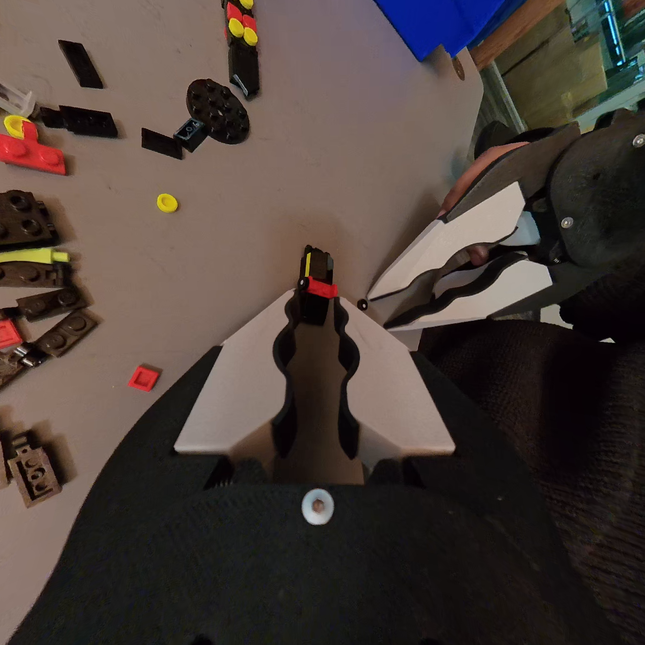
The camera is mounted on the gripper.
Taking point (72, 11) as the reference, point (397, 194) is farther away by 12.4 centimetres.
The Euclidean distance from point (126, 196) to point (476, 210) measures 17.4 centimetres.
In terms of distance to the camera, between point (636, 38) and point (318, 260) the larger belongs to point (636, 38).
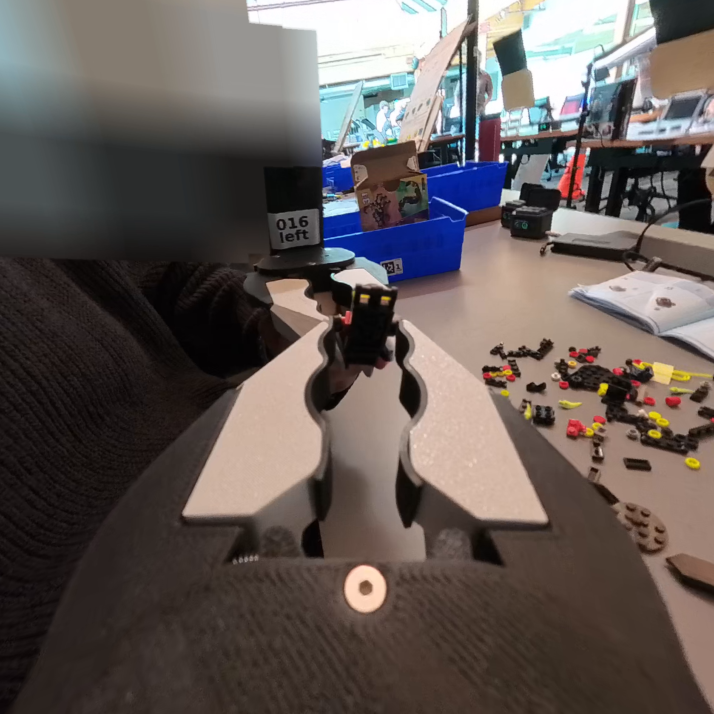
Taking point (478, 566) as the reference, point (524, 384) is farther away by 30.1 centimetres.
The Euclidean distance from point (524, 384) to point (478, 566) measures 34.0 centimetres.
In terms of distance to the camera, between point (694, 35) and point (567, 329) the larger belongs to point (694, 35).
